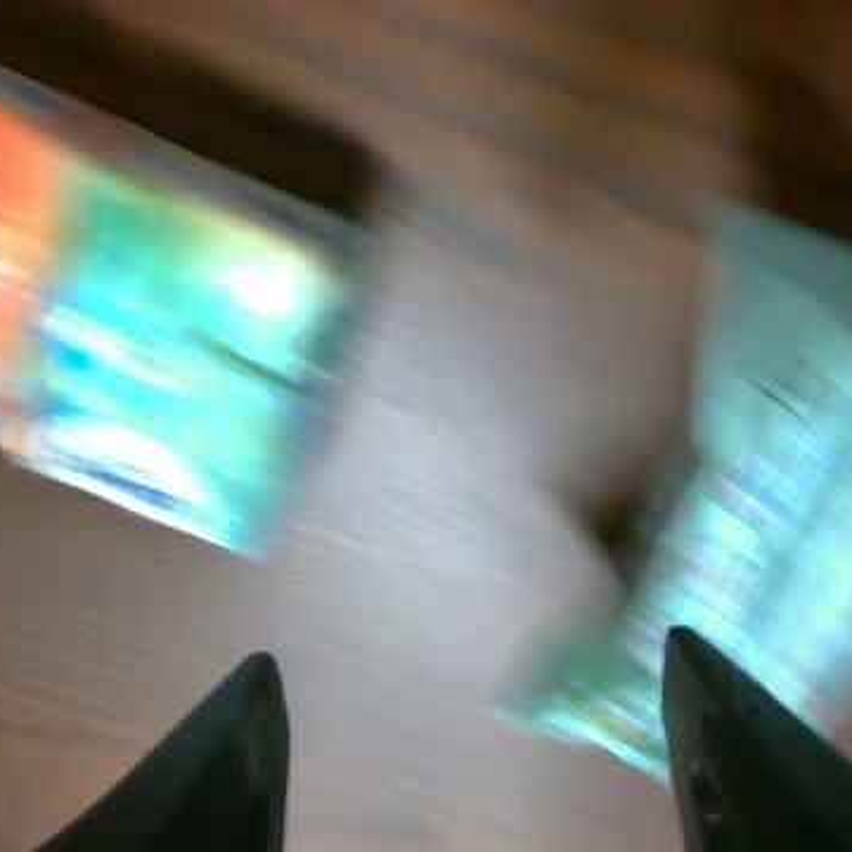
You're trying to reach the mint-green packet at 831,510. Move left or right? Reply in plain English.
Relative to the gripper, the mint-green packet at 831,510 is on the right.
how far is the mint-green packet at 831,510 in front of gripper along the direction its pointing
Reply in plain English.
Along the gripper's pointing direction, the mint-green packet at 831,510 lies ahead of the fingertips by 4.3 centimetres.
